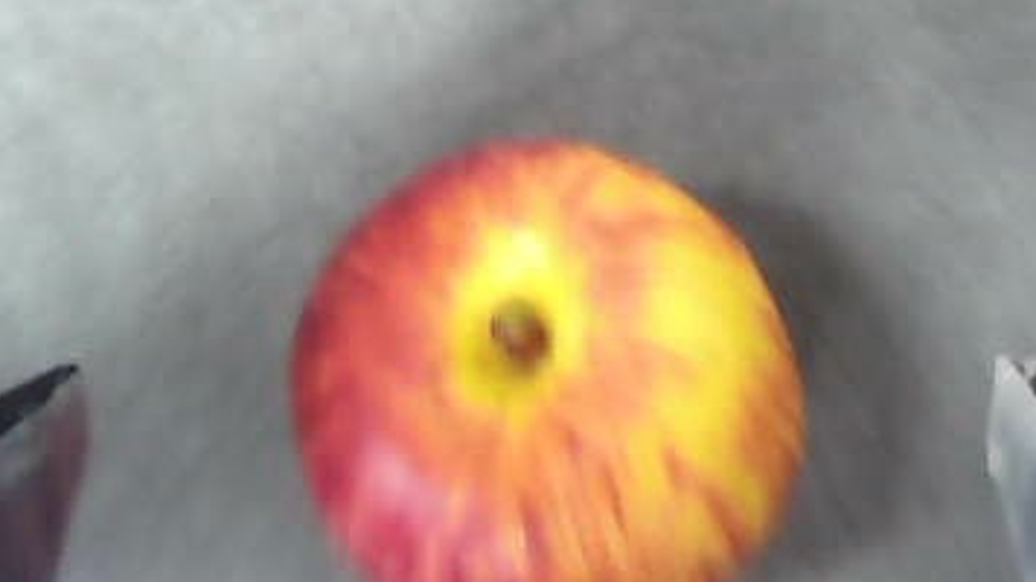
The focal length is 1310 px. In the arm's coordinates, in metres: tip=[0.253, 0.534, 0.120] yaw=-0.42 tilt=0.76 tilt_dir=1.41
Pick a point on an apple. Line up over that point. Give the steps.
Apple: pixel (548, 391)
Spot straight below the gripper: (627, 453)
Offset right in the picture ≈ -0.010 m
Offset up in the picture ≈ 0.008 m
Picture right, in the arm's axes = (cos(yaw), sin(yaw)) = (cos(-0.42), sin(-0.42)) = (0.913, -0.408)
Picture up, in the arm's axes = (-sin(yaw), cos(yaw)) = (0.408, 0.913)
Move = offset right × picture right + offset up × picture up = -0.010 × (0.913, -0.408) + 0.008 × (0.408, 0.913) = (-0.006, 0.011) m
New position = tip + move = (0.253, 0.534) + (-0.006, 0.011) = (0.247, 0.545) m
Distance to move = √((-0.006)² + 0.011²) = 0.013 m
Already lined up (within 0.02 m)? 0.013 < 0.02, so yes
